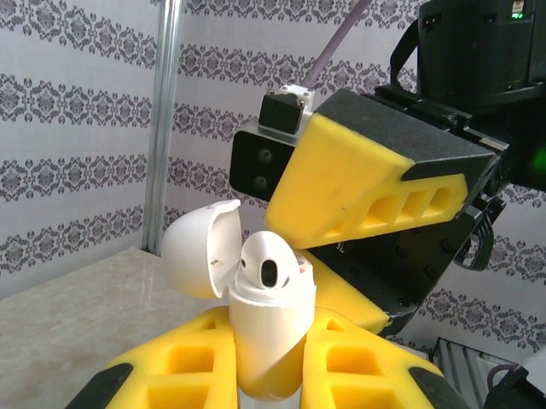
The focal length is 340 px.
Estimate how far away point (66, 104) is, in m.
0.611
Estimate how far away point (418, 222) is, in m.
0.106
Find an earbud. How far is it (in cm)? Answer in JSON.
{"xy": [268, 259], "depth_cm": 7.3}
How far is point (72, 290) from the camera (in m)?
0.632
